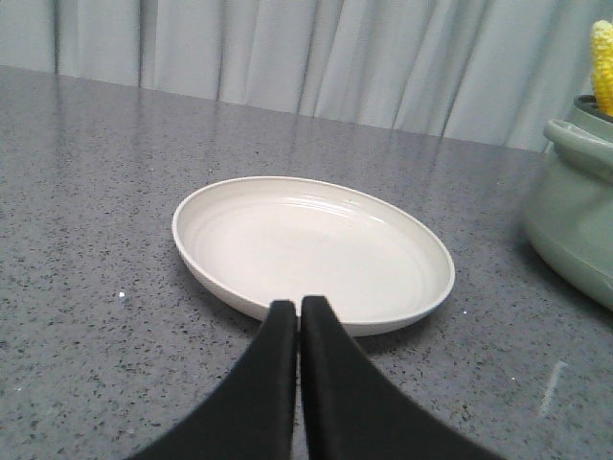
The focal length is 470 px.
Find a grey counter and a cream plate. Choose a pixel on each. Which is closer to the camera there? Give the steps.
Grey counter: pixel (87, 316), depth ≈ 26.4 cm
Cream plate: pixel (316, 239), depth ≈ 37.1 cm
Depths: 26.4 < 37.1
Closer to the camera: grey counter
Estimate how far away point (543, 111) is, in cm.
77.8
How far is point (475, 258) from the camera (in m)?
0.41
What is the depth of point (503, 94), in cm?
75.1
